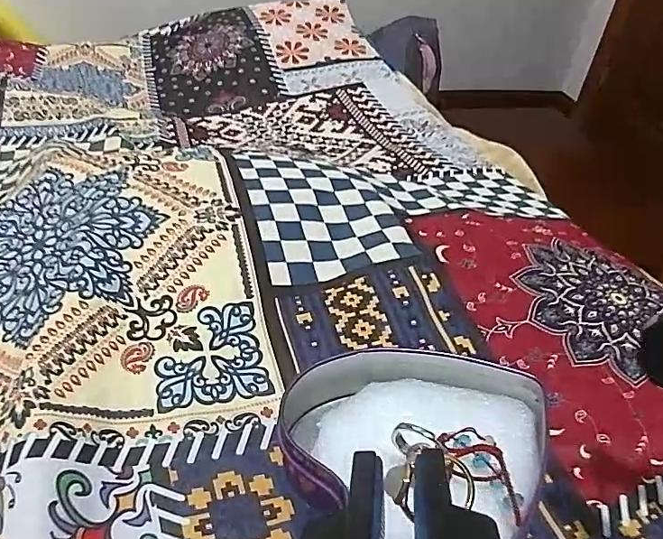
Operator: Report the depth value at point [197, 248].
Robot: 280 millimeters
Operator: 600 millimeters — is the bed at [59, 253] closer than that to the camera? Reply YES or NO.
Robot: YES
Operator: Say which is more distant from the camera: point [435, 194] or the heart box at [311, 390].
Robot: point [435, 194]
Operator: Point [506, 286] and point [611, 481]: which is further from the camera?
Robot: point [506, 286]
